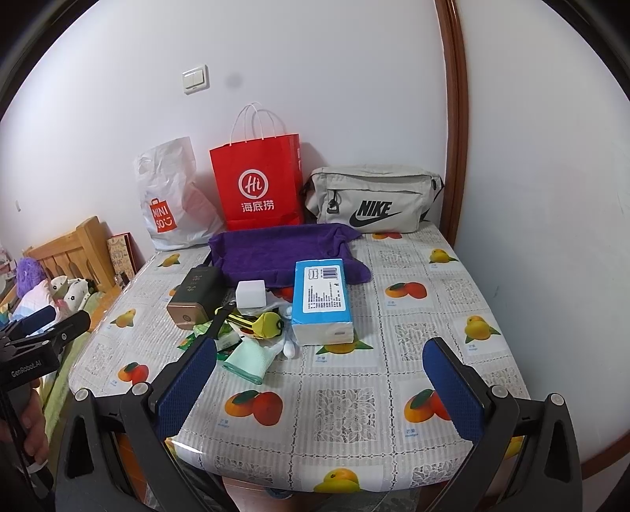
Distance of the white block at pixel (x=252, y=294) from the lens?
around 38.9 centimetres

So how far is the white block at pixel (x=252, y=294) from the blue tissue pack at pixel (x=321, y=299)?
around 11.5 centimetres

Guess how far the blue tissue pack at pixel (x=321, y=299) is from the lens.
around 37.4 centimetres

how far point (x=308, y=327) from point (x=392, y=110)
around 66.0 centimetres

Please report the distance between the lens and point (x=392, y=454).
around 21.9 centimetres

